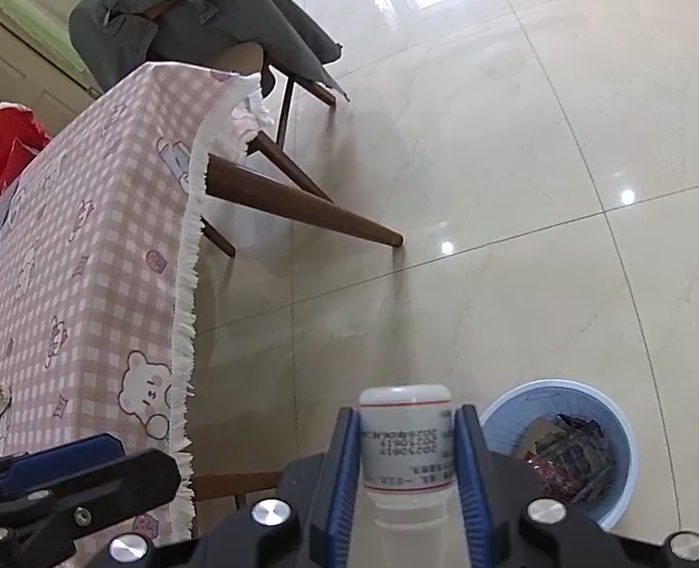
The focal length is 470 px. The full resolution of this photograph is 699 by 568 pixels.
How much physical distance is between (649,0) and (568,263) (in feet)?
3.139

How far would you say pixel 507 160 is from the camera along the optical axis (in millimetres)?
1075

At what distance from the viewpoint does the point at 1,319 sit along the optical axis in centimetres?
54.3

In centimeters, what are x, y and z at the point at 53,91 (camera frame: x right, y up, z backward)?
(-169.8, 108.5, -213.5)

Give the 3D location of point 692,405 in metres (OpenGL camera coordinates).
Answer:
(0.622, -0.220, -0.680)

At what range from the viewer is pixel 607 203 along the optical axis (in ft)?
2.980

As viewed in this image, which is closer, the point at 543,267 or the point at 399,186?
the point at 543,267

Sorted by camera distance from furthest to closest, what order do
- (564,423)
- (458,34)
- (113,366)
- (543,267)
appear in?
(458,34) → (543,267) → (564,423) → (113,366)

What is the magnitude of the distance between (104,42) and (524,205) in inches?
46.32

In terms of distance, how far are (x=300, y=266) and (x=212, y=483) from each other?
65.5 centimetres

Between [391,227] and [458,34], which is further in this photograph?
[458,34]

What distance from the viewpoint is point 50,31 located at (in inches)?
72.88

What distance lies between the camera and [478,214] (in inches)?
41.74

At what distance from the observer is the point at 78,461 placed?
6.54 inches

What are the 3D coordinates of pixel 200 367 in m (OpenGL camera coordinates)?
(-0.438, -0.238, -1.321)

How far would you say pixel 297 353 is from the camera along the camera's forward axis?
116.4 centimetres

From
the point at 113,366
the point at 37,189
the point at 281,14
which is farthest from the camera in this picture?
the point at 281,14

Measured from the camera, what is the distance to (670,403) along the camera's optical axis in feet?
2.314

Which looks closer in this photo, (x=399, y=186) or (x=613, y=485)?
(x=613, y=485)

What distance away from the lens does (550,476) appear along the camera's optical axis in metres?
0.725

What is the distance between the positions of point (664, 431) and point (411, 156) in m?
0.907

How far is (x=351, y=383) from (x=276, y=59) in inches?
33.35

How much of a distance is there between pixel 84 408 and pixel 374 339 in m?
0.772
